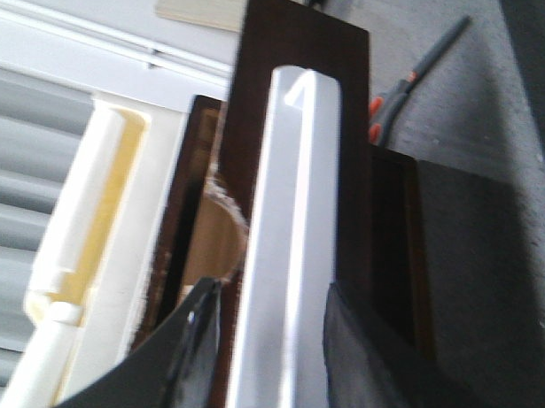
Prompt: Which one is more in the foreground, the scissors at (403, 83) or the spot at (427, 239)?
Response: the spot at (427, 239)

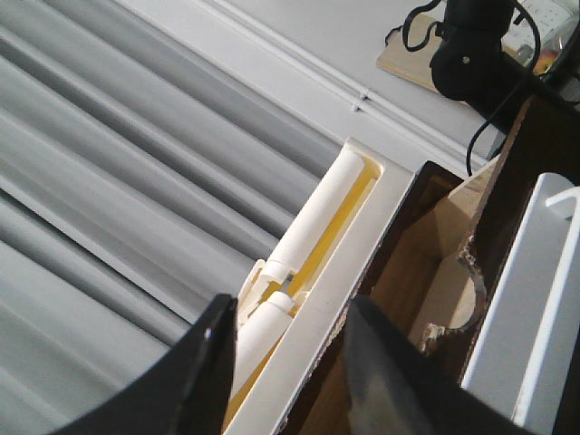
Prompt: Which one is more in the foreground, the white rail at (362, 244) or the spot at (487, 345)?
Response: the spot at (487, 345)

